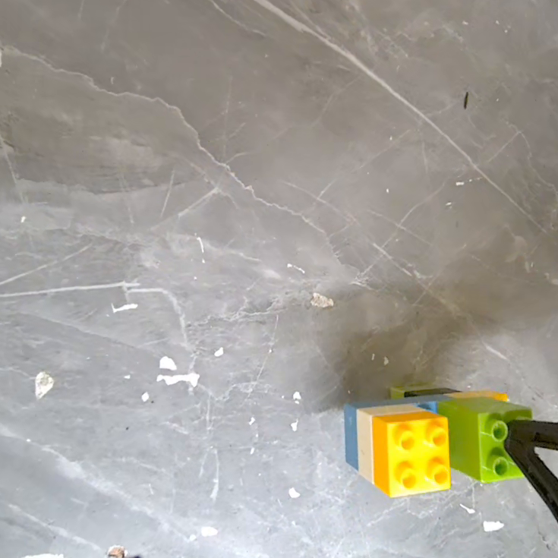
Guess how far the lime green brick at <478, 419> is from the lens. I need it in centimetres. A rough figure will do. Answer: Roughly 25 cm from the viewpoint.
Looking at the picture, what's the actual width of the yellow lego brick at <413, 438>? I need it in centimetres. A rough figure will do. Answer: The yellow lego brick at <413, 438>: about 4 cm.
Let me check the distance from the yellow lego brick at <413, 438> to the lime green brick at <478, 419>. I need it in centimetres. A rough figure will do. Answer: Best guess: 3 cm.
